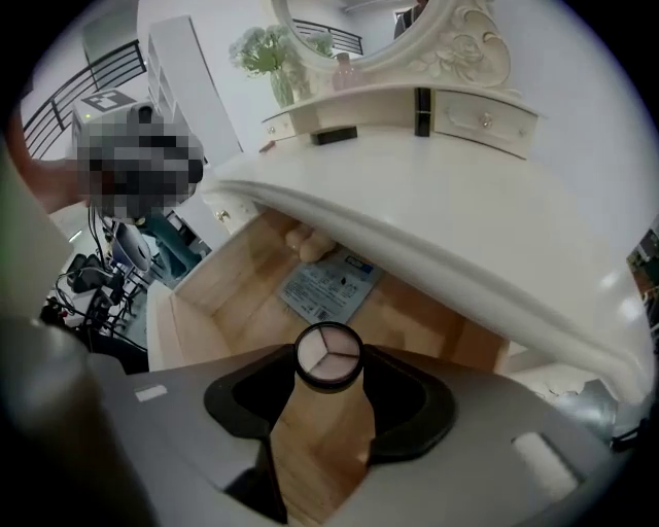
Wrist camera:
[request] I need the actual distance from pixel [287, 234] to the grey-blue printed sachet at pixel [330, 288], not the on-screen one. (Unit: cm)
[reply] 11.7cm
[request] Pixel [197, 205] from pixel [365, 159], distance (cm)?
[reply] 117.5cm
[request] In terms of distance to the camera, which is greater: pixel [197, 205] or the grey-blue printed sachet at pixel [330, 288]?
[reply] pixel [197, 205]
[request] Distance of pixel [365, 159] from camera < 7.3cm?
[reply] no
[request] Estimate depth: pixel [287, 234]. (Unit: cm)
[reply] 24.3cm
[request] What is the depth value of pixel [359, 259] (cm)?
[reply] 20.9cm
